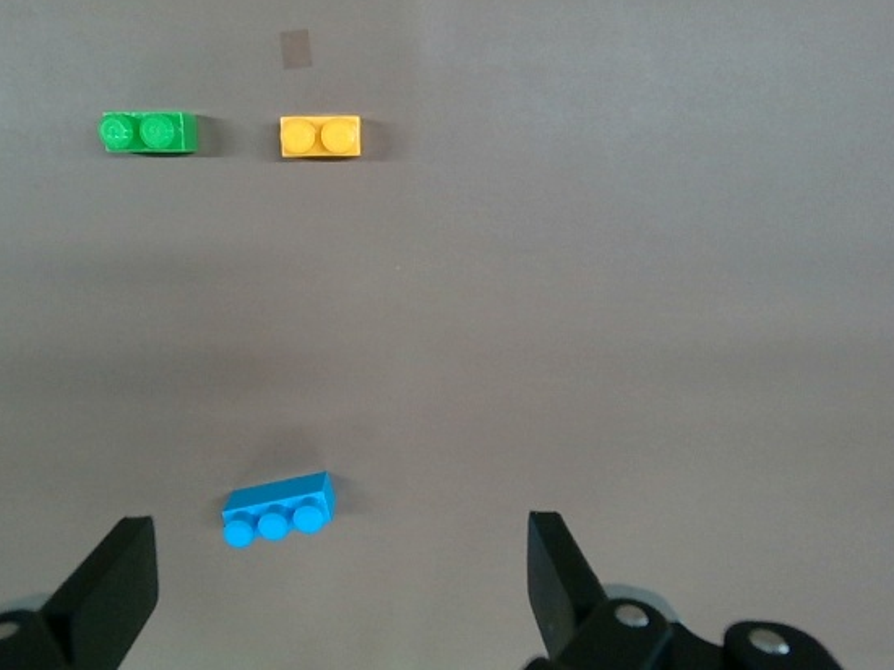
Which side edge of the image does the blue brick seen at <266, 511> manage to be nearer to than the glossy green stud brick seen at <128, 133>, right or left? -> right
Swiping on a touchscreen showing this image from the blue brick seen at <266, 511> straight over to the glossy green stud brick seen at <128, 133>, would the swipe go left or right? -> left
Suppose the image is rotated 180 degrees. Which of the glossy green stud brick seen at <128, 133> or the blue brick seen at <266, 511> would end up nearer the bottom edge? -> the glossy green stud brick
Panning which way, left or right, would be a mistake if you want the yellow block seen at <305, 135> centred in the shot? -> right
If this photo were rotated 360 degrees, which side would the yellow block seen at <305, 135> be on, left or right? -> left
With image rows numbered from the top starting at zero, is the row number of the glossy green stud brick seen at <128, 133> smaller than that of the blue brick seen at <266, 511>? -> yes
